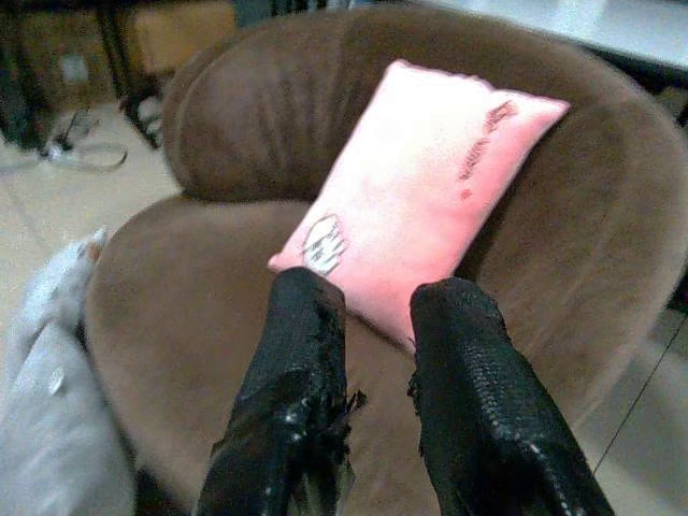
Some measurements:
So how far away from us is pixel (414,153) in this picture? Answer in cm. About 59.5 cm
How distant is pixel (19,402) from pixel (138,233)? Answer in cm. About 32.5 cm
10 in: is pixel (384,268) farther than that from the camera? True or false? True
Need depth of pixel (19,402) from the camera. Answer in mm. About 539 mm
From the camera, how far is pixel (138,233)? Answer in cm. About 77.6 cm
